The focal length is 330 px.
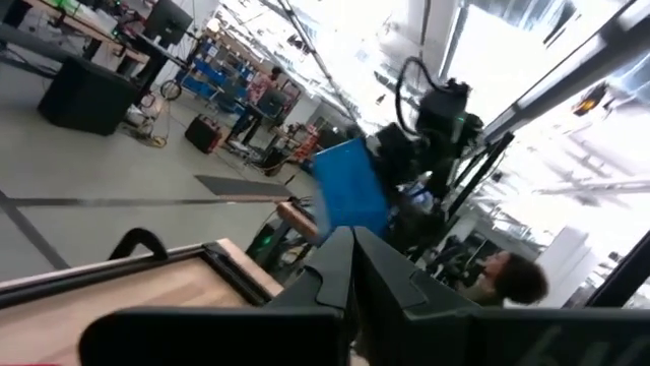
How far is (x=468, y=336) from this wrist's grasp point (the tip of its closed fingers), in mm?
70

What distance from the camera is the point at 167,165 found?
3833 mm

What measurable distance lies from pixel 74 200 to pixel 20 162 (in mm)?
439

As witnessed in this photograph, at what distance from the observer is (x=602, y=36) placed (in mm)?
1549

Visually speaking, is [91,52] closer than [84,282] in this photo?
No

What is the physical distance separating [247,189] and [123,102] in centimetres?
200.2

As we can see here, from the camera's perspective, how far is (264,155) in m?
6.021

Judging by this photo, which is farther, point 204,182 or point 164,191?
point 204,182

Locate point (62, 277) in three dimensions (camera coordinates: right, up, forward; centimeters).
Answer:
(-40.2, -13.8, 49.4)

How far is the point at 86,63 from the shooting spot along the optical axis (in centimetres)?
305.4

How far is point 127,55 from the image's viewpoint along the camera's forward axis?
11.636 ft

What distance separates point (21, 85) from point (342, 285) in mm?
4434

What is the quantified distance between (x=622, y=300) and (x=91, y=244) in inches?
94.52

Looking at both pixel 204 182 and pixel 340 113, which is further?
pixel 340 113

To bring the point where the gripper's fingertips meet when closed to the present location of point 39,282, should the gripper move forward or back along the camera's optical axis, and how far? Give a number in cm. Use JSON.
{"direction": "forward", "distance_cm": 35.4}

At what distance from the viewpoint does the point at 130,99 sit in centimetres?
346.1

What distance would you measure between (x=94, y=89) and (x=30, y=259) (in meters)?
2.054

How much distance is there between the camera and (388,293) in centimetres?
6.7

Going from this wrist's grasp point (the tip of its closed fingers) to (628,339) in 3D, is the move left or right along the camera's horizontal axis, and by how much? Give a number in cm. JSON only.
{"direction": "right", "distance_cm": 2.3}

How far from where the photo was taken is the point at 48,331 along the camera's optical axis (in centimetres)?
43.1

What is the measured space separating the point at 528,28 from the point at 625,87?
2.369ft

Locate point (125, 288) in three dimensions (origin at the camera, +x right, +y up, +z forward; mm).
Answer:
(-356, -181, 576)

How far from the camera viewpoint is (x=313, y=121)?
18.860 ft

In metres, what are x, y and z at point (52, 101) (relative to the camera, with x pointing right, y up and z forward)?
(-2.497, 0.770, 2.958)

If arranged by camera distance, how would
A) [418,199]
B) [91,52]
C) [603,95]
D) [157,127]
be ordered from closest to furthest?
[418,199] < [603,95] < [91,52] < [157,127]

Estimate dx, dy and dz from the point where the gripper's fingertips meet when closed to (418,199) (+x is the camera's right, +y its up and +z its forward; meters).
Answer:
(0.115, 0.000, 0.340)

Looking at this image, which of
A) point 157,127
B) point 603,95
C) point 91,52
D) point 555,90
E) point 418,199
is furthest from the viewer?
point 157,127
